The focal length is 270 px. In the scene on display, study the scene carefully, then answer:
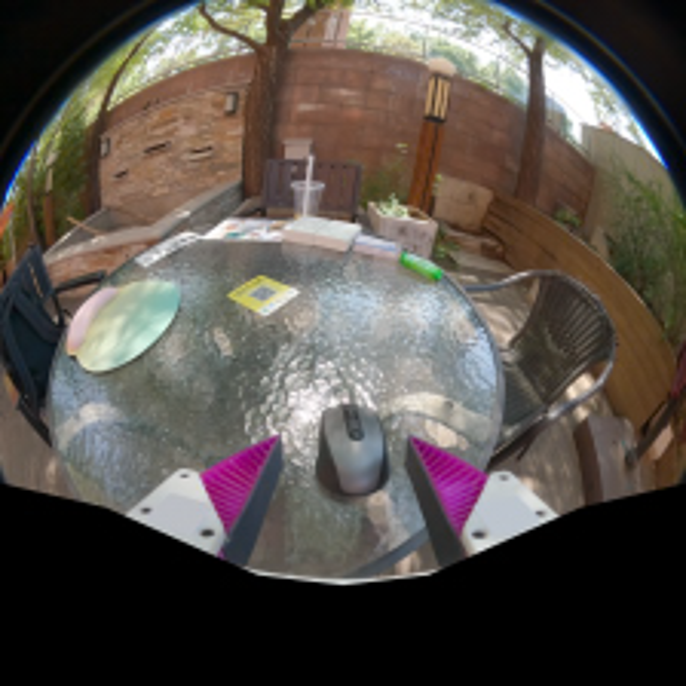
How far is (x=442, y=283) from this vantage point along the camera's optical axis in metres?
0.51

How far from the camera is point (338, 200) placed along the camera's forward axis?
1.18 metres

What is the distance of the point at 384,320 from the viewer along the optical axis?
15.42 inches

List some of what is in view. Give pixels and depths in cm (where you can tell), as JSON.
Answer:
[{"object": "brick wall", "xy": [338, 124], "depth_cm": 244.2}, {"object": "grey computer mouse", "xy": [353, 448], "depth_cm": 20.1}, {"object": "yellow-green card", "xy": [264, 295], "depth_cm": 40.3}, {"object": "round glass table", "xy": [215, 384]}, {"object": "pale green plate", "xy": [127, 323], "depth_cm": 31.6}, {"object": "white paper", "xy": [320, 234], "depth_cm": 54.9}]

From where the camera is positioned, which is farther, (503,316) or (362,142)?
(362,142)

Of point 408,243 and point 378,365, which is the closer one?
point 378,365

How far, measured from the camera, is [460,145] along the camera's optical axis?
253.7 cm

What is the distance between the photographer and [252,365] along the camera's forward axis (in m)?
0.30

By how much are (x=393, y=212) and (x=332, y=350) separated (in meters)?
1.69

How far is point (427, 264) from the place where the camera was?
1.700 ft

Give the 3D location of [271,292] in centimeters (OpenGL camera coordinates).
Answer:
(-11.5, 7.9, -41.2)

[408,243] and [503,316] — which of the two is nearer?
[408,243]

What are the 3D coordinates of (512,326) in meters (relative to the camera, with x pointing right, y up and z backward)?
(1.327, 0.125, -1.794)

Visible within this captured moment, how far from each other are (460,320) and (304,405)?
0.30 meters

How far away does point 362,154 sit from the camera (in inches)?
108.06

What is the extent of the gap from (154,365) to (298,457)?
21.5 cm

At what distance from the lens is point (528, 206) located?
2224mm

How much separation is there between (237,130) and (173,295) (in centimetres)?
315.3
